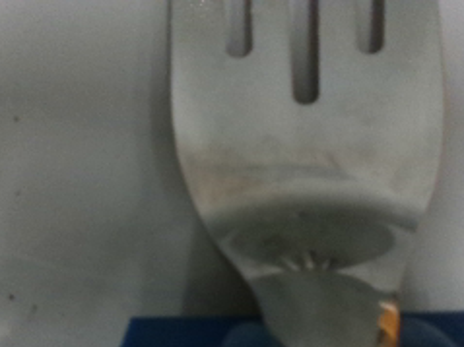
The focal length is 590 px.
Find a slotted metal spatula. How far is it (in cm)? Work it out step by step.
Pixel: (307, 111)
Opposite edges: (187, 182), (433, 182)
Size in the image = 433 - 187 = 246 px
Actual size ~ 3.6 cm
Depth = focal length * actual size / size in the image = 590 * 3.6 / 246 = 8.6 cm
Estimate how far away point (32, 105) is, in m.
0.095
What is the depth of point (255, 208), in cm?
8.4
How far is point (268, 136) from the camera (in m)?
0.086
